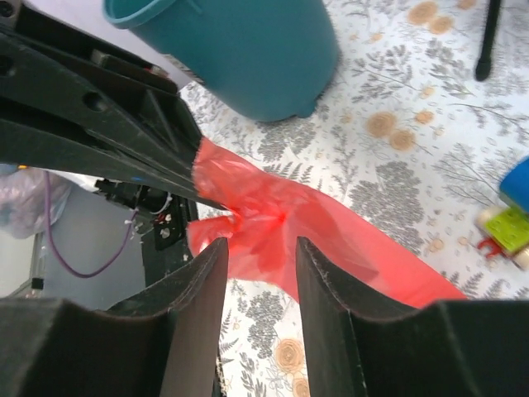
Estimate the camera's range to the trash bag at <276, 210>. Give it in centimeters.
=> 17.7
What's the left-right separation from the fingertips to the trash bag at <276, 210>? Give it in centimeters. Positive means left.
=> -0.8
